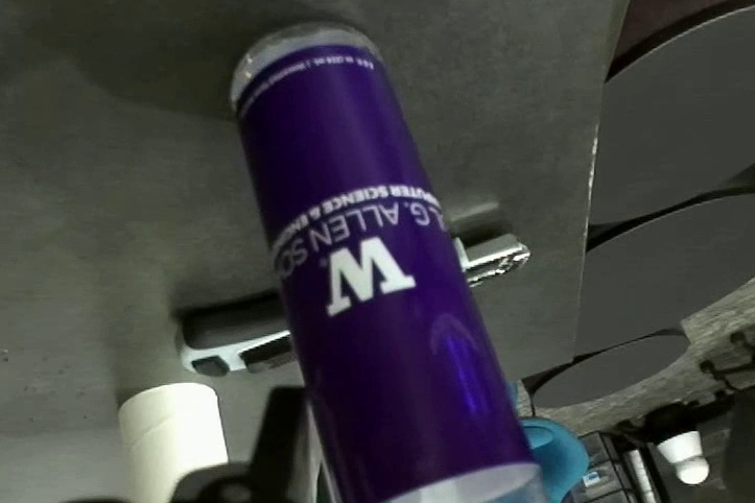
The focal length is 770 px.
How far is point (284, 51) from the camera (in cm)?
20.4
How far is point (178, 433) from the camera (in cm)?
39.3
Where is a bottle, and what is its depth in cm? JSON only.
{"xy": [429, 461], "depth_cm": 15.6}
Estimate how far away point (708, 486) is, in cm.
513.9
